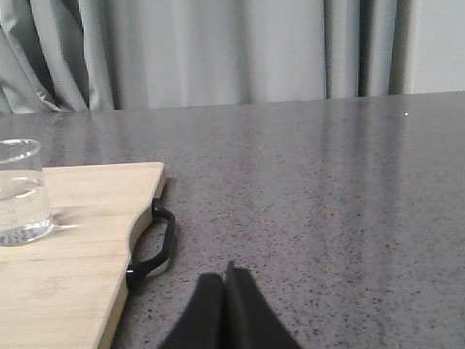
<question>What's the left-right separation from the fingertips to the black handle located at (141, 269)?</question>
<answer>5.2 centimetres left</answer>
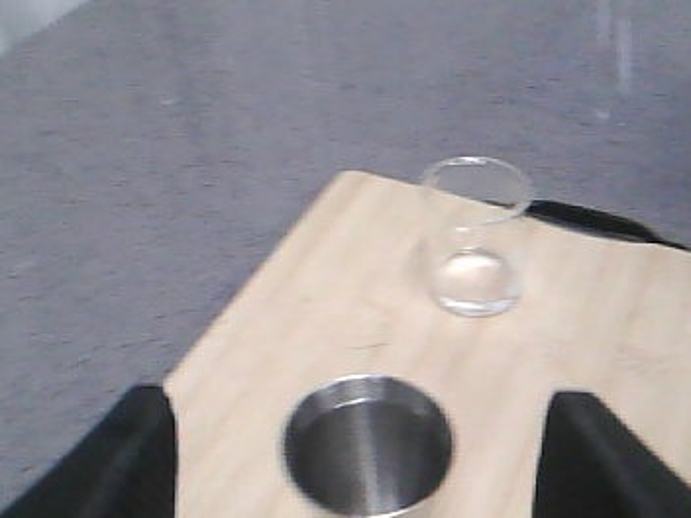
<question>What's the left-right separation from the fingertips to the jigger?</question>
<answer>0.4 centimetres right</answer>
